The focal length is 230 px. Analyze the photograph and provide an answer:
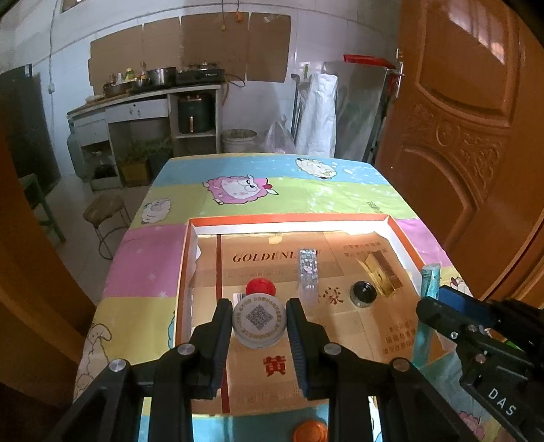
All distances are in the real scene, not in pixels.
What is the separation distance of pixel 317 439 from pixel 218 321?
14.6cm

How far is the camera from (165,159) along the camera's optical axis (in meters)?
1.56

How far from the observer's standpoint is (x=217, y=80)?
1.25 metres

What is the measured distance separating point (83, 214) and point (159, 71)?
1.07m

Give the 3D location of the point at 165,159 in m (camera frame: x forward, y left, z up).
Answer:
(1.557, 0.789, 0.476)

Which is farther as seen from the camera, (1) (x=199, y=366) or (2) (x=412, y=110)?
(2) (x=412, y=110)

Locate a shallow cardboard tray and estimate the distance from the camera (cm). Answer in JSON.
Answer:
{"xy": [406, 242], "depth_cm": 29.3}

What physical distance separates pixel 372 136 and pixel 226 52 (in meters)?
1.35

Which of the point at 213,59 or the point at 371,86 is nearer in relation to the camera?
the point at 371,86

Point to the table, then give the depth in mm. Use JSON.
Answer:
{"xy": [293, 197], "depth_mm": 403}

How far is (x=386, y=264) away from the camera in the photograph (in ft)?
0.86

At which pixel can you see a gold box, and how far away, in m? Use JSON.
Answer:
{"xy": [382, 278], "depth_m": 0.253}

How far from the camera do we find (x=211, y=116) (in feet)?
4.81

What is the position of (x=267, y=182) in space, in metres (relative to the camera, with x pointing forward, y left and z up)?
(0.435, 0.009, 0.073)

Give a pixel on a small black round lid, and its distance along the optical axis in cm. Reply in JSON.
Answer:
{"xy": [363, 293], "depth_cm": 23.3}

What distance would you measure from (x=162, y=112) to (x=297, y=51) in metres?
1.21

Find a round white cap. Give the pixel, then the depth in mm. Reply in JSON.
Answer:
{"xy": [258, 322], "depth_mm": 111}

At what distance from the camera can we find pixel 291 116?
1.88 metres

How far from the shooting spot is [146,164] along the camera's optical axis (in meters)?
1.52

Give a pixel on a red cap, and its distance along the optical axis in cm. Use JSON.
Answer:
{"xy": [260, 286], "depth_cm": 22.8}

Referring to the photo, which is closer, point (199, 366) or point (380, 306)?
point (199, 366)

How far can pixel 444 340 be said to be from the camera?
19.3 centimetres

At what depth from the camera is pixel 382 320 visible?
22.0cm
